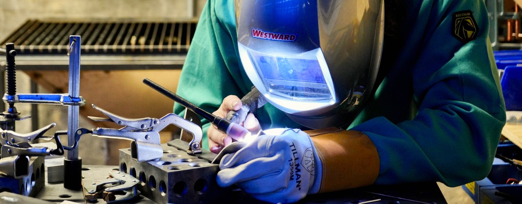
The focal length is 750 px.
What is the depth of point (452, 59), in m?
1.356
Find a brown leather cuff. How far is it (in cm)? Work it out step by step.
Position in the image: (345, 158)
Opposite edges: (313, 129), (372, 183)
Span in pixels = √((372 − 313)² + (183 − 129)²) = 80 px
Actual span ≈ 13.5 cm
Depth = focal length × actual span / span in pixels = 750 × 13.5 / 80 = 126.6 cm
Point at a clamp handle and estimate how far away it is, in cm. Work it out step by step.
Position in the image: (125, 120)
Opposite edges: (89, 116), (157, 124)
Span in pixels = √((157 − 89)² + (124 − 116)²) = 68 px
Actual span ≈ 11.6 cm
Depth = focal length × actual span / span in pixels = 750 × 11.6 / 68 = 127.9 cm
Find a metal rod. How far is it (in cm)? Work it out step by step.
Position in the image: (74, 93)
Opposite edges: (72, 159), (75, 35)
Span in pixels = √((75 − 72)² + (159 − 35)²) = 124 px
Actual span ≈ 21.2 cm
Depth = focal length × actual span / span in pixels = 750 × 21.2 / 124 = 128.2 cm
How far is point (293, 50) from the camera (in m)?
1.218
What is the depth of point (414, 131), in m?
1.321
